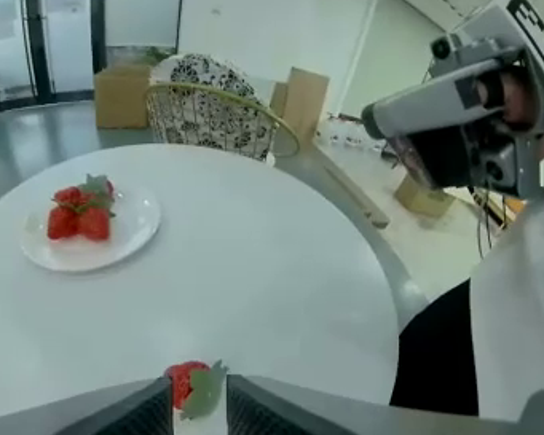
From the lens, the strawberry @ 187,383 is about 116 mm away.
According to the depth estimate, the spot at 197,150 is 419 mm from the camera.
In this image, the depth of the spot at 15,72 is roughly 1863 mm.
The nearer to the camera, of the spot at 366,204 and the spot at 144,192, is the spot at 144,192.
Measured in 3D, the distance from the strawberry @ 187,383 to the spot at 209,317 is 64 mm.
